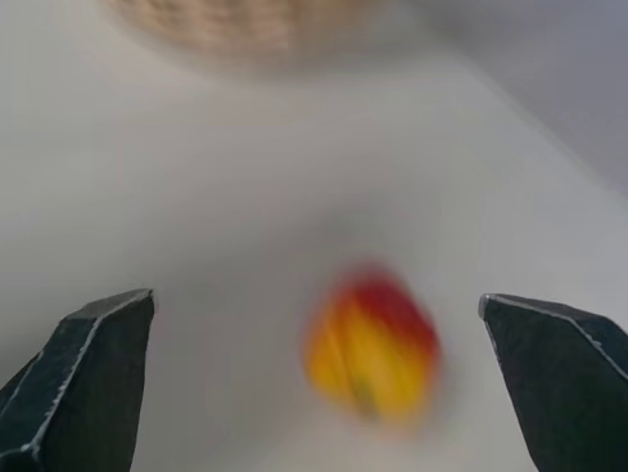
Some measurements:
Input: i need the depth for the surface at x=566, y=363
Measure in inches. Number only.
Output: 3.1
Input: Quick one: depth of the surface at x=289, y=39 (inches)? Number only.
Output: 10.5
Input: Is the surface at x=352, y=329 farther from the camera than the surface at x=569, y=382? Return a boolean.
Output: True
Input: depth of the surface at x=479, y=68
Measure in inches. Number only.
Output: 12.2
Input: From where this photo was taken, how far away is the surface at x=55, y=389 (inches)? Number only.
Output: 2.4
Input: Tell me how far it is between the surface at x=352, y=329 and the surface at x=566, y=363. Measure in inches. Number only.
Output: 4.1
